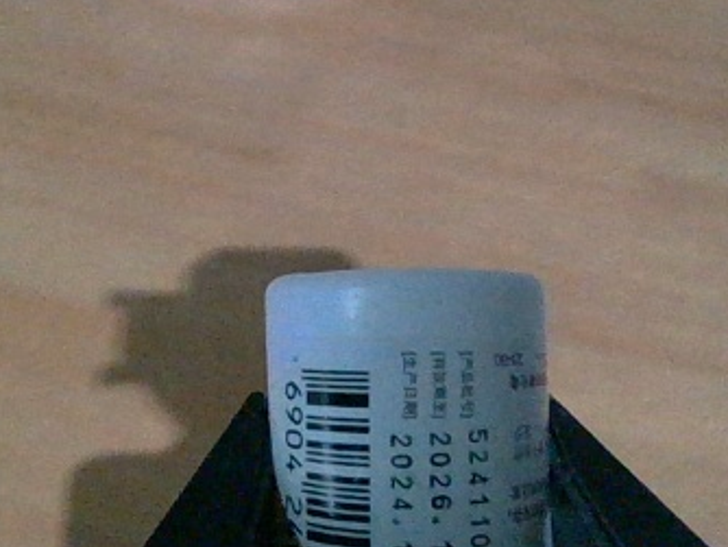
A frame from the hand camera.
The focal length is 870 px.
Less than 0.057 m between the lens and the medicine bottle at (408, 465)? no
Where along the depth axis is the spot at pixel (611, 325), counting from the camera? around 0.238 m
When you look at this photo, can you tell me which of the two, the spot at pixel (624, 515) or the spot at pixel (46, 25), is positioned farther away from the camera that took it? the spot at pixel (46, 25)
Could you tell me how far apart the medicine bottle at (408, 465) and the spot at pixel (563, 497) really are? around 0.017 m
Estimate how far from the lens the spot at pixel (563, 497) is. around 0.086 m
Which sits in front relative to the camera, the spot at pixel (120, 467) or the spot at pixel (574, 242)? the spot at pixel (120, 467)
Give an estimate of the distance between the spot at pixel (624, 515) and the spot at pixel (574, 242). around 0.183 m
